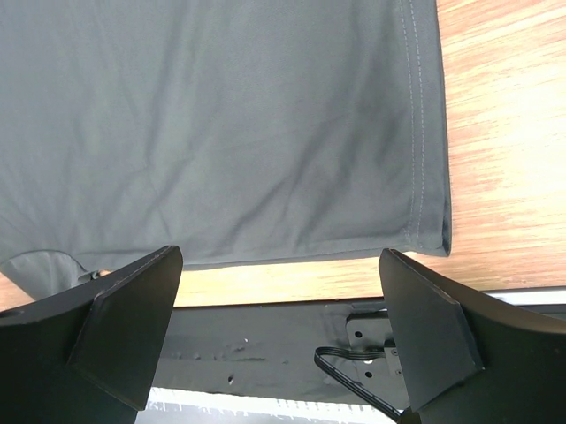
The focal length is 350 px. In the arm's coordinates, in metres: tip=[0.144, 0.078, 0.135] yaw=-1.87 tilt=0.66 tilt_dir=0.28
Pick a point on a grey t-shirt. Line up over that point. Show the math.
Grey t-shirt: pixel (236, 132)
Where the gripper would land: (346, 185)
Error right in the image ≈ -0.091 m
Error up in the image ≈ 0.036 m
Image right, in the arm's axes = (cos(yaw), sin(yaw)) = (cos(-1.87), sin(-1.87)) = (-0.295, -0.956)
Image up, in the arm's axes = (-sin(yaw), cos(yaw)) = (0.956, -0.295)
Move = error right · image right + error up · image up = -0.091 · (-0.295, -0.956) + 0.036 · (0.956, -0.295) = (0.061, 0.076) m
Target = tip + move = (0.144, 0.078) + (0.061, 0.076) = (0.205, 0.154) m
Distance to move = √(0.061² + 0.076²) = 0.097 m
Lined up before the move (within 0.02 m)? 0.097 ≥ 0.02, so no
